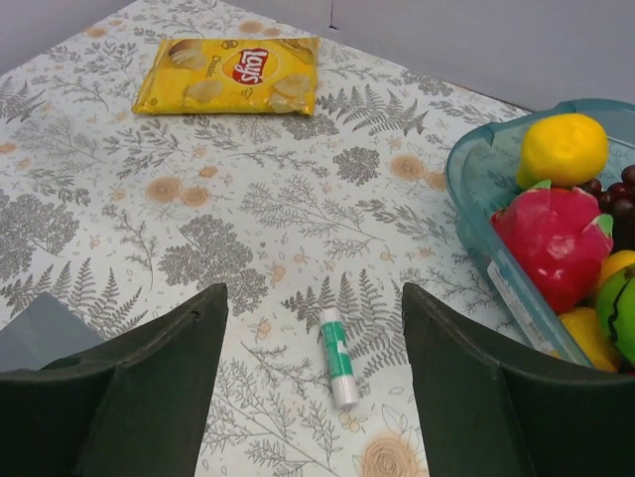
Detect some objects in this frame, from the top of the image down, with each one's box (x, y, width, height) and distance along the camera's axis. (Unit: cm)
yellow chip bag: [132, 37, 187, 78]; 53.4 cm
teal plastic basket: [445, 98, 190, 269]; 39.6 cm
yellow fruit: [516, 113, 93, 76]; 35.3 cm
red dragon fruit: [491, 181, 122, 133]; 30.5 cm
yellow fruit: [591, 250, 44, 50]; 31.6 cm
gray flat square: [0, 293, 104, 79]; 36.2 cm
yellow fruit: [560, 307, 62, 66]; 30.0 cm
green and white marker: [319, 308, 40, 102]; 31.6 cm

